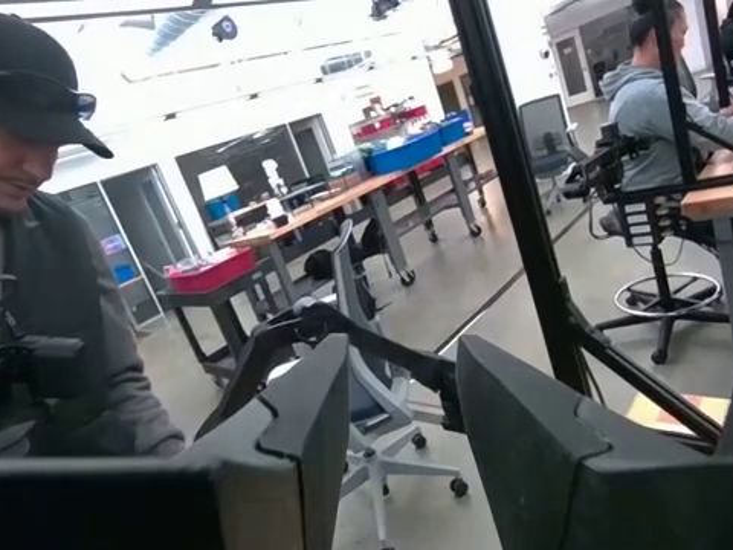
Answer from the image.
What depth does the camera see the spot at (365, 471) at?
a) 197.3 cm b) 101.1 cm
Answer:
a) 197.3 cm
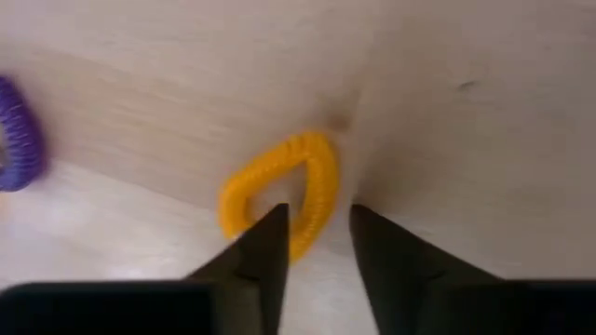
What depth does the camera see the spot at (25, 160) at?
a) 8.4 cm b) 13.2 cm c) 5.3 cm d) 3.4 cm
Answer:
b) 13.2 cm
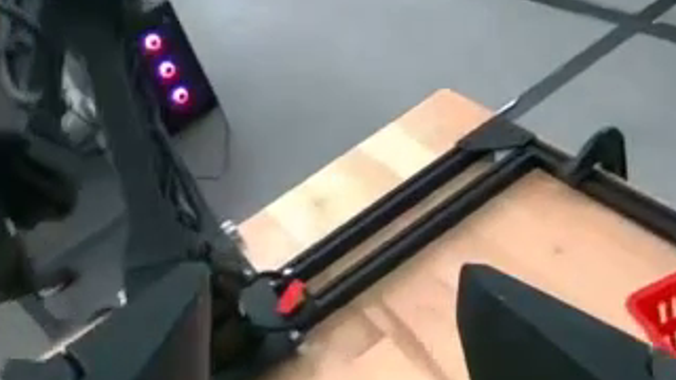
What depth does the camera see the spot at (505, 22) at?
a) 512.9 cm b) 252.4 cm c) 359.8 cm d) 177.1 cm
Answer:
b) 252.4 cm
